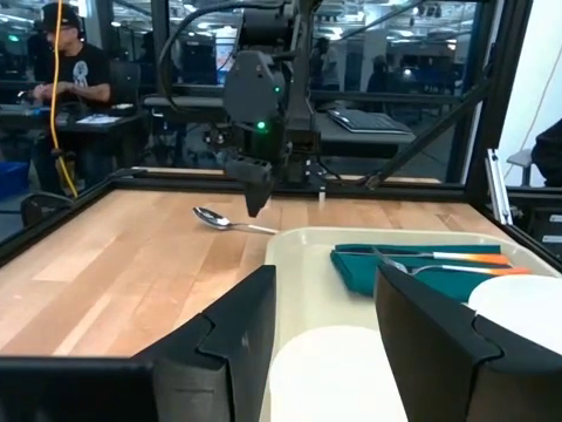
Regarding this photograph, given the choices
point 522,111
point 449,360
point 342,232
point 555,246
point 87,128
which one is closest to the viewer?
point 449,360

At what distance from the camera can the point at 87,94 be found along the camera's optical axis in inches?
84.27

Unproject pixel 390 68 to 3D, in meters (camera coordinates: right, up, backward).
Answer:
(0.944, 1.226, -3.252)

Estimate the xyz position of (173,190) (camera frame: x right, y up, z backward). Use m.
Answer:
(-0.217, 0.041, -0.772)

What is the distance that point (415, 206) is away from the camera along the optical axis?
73.3 centimetres

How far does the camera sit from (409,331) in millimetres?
81

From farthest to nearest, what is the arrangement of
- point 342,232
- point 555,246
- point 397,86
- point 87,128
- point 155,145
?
1. point 397,86
2. point 155,145
3. point 87,128
4. point 555,246
5. point 342,232

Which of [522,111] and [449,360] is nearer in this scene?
[449,360]

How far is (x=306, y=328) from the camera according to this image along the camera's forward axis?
1.237 ft

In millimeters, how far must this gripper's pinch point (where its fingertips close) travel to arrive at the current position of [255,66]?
359

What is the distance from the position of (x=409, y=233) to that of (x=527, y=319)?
26.2 cm

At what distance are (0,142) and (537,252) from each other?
13.560ft

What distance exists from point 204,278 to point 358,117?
35.59 inches

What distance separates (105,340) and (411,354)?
346 mm

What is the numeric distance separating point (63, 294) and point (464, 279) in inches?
18.46

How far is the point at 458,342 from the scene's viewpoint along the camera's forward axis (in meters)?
0.062

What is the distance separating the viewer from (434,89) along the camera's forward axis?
3.293m

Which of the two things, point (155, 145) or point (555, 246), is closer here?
point (555, 246)

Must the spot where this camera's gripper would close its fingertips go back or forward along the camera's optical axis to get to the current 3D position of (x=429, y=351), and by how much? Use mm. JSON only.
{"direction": "back", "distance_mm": 37}

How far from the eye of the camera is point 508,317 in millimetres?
292

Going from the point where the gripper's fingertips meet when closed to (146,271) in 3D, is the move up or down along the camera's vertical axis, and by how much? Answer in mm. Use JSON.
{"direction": "down", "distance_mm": 55}

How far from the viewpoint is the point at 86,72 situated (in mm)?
2197

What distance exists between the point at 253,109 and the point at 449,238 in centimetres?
34.1

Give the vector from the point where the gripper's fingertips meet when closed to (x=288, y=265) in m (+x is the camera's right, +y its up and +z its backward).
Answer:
(-0.002, -0.051, -0.383)

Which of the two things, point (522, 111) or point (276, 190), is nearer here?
point (276, 190)

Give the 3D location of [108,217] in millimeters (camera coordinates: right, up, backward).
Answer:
(-287, -11, -633)

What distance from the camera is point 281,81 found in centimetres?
44.4
